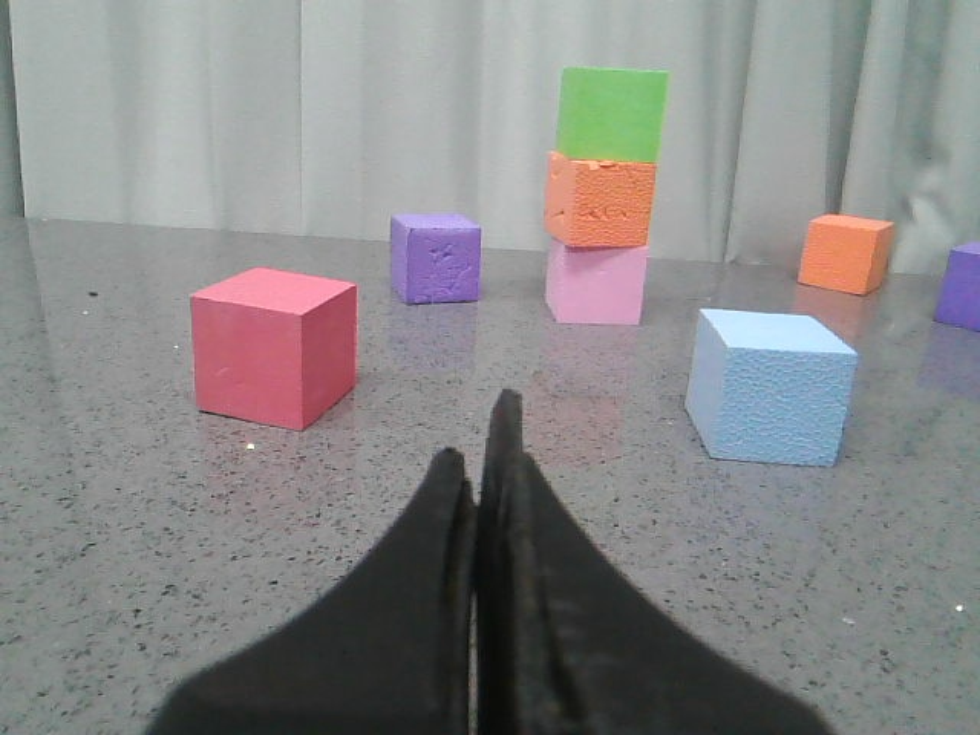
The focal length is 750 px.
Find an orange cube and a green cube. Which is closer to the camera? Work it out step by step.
Orange cube: pixel (846, 251), depth ~ 68.0 cm
Green cube: pixel (610, 107), depth ~ 50.5 cm
Compare the depths: 50.5 < 68.0
Closer: green cube
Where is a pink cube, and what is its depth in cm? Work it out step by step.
Pixel: (273, 329)
Endpoints: (195, 349), (356, 349)
Span in the image = 356 - 195 = 161 px
Real span ~ 8.0 cm
Distance from the camera = focal length * real span / span in the image = 750 * 8.0 / 161 = 37.3 cm
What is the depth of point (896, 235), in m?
0.782
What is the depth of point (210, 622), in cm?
24.1
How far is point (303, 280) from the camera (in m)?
0.400
